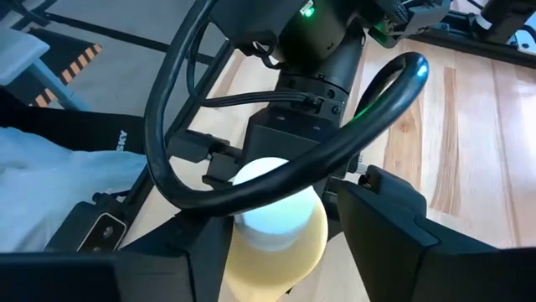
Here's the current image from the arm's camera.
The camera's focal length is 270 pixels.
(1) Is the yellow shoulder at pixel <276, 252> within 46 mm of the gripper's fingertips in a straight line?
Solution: Yes
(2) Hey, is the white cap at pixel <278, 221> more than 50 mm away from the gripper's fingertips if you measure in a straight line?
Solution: No
